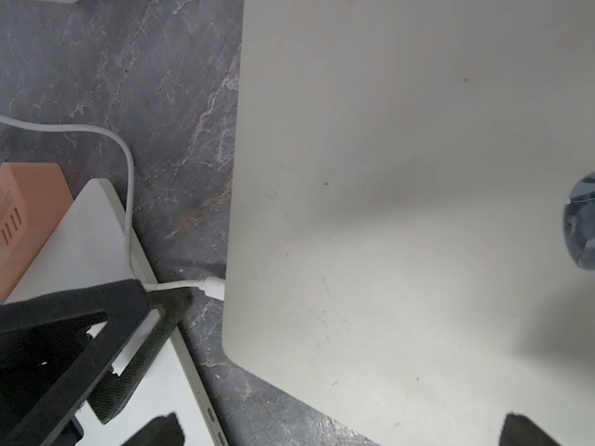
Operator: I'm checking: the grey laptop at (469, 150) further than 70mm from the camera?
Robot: Yes.
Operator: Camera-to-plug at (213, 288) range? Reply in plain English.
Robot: It's 189mm away.
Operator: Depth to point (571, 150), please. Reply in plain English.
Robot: It's roughly 91mm from the lens.
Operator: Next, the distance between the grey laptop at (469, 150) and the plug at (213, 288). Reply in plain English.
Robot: Roughly 142mm.
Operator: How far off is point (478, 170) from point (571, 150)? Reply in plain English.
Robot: Looks like 26mm.
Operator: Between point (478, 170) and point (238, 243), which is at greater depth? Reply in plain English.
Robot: My answer is point (238, 243).
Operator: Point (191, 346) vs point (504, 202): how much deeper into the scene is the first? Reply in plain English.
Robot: Roughly 120mm farther from the camera.
